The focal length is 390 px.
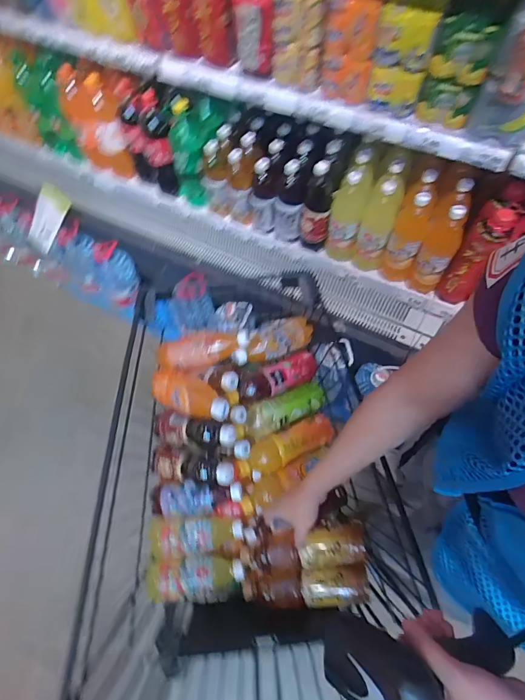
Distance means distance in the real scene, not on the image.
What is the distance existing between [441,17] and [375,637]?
0.91 metres

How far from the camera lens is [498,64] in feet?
2.23

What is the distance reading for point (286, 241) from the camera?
1.22 metres

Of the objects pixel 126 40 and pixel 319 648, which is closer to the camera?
pixel 319 648

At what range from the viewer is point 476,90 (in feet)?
2.44

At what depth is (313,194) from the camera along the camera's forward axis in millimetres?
1114

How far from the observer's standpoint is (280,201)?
111.1 cm

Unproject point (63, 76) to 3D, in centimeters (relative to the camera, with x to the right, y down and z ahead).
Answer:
(-60.1, -82.5, 117.8)

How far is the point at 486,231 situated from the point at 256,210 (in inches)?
24.26

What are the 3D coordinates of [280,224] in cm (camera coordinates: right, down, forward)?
(5.6, -37.8, 118.0)

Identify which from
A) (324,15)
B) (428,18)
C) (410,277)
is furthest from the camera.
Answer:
(410,277)

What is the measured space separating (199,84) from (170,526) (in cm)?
106.4

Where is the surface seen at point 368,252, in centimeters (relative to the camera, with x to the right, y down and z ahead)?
(29.9, -27.5, 110.3)

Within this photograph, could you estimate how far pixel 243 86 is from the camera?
96.3cm

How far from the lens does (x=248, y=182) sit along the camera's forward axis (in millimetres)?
1147

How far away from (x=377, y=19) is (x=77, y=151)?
1.17 metres

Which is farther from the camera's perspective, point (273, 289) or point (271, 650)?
point (273, 289)

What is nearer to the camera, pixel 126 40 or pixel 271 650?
pixel 271 650

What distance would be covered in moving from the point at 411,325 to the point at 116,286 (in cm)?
106.5

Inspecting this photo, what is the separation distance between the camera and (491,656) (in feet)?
1.16

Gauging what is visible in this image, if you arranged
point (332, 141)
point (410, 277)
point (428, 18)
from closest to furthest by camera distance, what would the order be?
point (428, 18), point (332, 141), point (410, 277)

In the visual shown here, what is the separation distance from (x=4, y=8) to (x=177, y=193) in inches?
27.43

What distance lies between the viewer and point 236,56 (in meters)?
0.93
